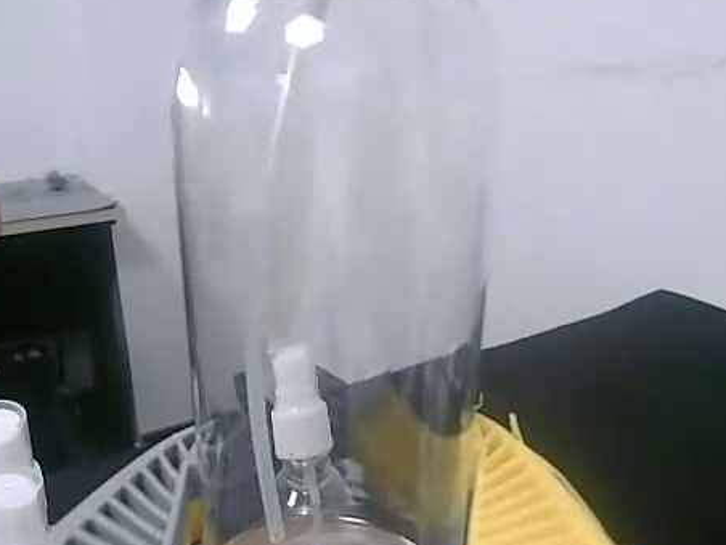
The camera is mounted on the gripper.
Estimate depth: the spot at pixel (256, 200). 12.5 cm
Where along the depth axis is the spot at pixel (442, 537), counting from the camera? 13.9 cm
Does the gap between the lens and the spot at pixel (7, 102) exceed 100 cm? yep
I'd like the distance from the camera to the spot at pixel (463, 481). 14.2 cm
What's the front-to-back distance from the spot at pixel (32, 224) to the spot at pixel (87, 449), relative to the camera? 27.1 cm
